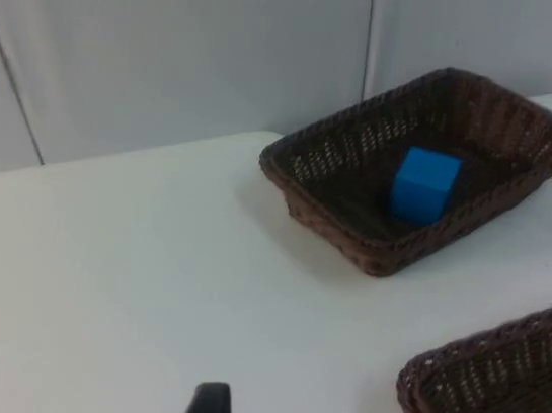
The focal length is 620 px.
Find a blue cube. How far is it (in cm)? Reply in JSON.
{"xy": [424, 179], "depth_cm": 58.2}
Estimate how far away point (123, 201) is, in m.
0.690
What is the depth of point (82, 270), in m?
0.619
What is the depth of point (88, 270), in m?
0.619
